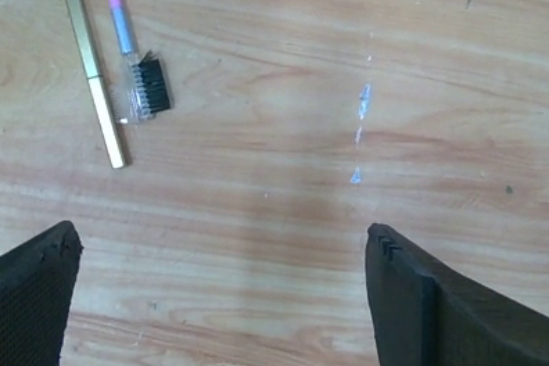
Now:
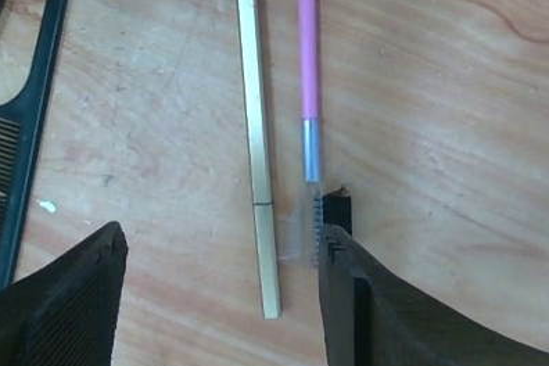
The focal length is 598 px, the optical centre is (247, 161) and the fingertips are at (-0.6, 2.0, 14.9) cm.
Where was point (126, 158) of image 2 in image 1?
out of view
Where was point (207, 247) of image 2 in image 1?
[61, 129]
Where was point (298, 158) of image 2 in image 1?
[116, 42]
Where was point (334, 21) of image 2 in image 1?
out of view
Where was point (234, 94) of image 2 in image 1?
[60, 7]
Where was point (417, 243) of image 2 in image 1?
[216, 85]
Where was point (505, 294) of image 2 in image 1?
[288, 108]
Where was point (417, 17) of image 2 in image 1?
out of view
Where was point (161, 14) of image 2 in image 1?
out of view
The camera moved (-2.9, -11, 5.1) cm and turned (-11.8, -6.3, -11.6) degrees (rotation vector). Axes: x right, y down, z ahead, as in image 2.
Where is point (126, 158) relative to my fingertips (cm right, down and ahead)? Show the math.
Same point in image 1: out of view, so can't triangulate
Depth by eye ≈ 20.6 cm
Right of the camera = (x - centre x) × depth / focal length = (126 - 247) × 20.6 / 598 = -4.2 cm
Down from the camera = (y - centre y) × depth / focal length = (158 - 161) × 20.6 / 598 = -0.1 cm
Offset = (right, down, depth) - fingertips = (-4.2, -0.1, 20.6) - (-0.6, 2.0, 14.9) = (-3.6, -2.1, 5.7) cm
Between the fingers? no
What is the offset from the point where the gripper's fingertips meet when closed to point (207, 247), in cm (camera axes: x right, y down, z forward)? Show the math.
Same point in image 1: (61, 129)
Lens distortion: small
Corrected for the turn = (61, 129) rotated by (11.8, 6.3, 11.6) degrees = (148, -26)
Parallax in y = -26 - 247 = -273 px
Pixels from centre = -26 - 161 = -187 px
Depth = (focal length × move down - pixels from centre × move ahead) / parallax = (598 × (-11) - (-187) × 5.1) / (-273) = (-6578 - (-953.7)) / (-273) = -5624.3 / (-273) = 20.6 cm
Right of the camera = (x - centre x) × depth / focal length = (207 - 247) × 20.6 / 598 = -1.4 cm
Down from the camera = (y - centre y) × depth / focal length = (247 - 161) × 20.6 / 598 = 3.0 cm
Offset = (right, down, depth) - fingertips = (-1.4, 3.0, 20.6) - (-0.6, 2.0, 14.9) = (-0.8, 1.0, 5.7) cm
Between the fingers? no
